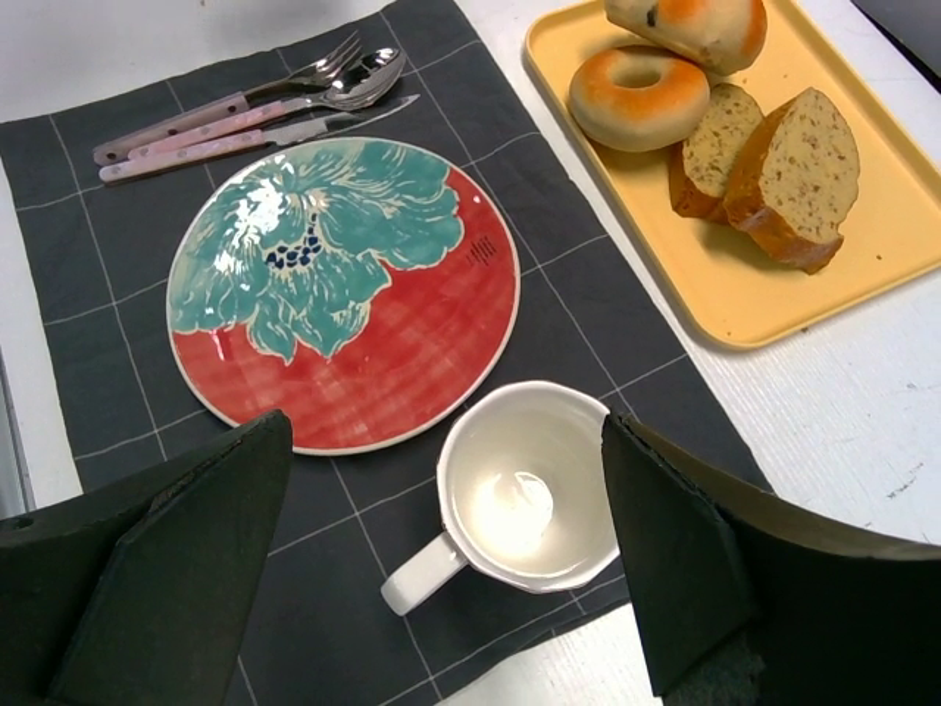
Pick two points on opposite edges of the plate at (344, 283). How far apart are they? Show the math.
Real size ≈ 21.6 cm
Edges: (188, 229), (498, 357)
Size in the image = √((498 − 188)² + (357 − 229)²) = 335 px
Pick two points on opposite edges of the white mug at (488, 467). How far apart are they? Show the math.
Real size ≈ 7.2 cm
Edges: (479, 402), (506, 581)
Size in the image = √((506 − 479)² + (581 − 402)²) = 181 px
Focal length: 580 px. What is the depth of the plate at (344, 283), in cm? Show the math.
Distance from the camera = focal length × real size ÷ size in the image = 580 × 21.6 ÷ 335 = 37.4 cm
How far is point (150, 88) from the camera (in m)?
0.435
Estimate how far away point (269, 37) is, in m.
0.458
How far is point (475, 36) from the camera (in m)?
0.455
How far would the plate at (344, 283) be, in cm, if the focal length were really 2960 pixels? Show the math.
Distance from the camera = focal length × real size ÷ size in the image = 2960 × 21.6 ÷ 335 = 190.9 cm
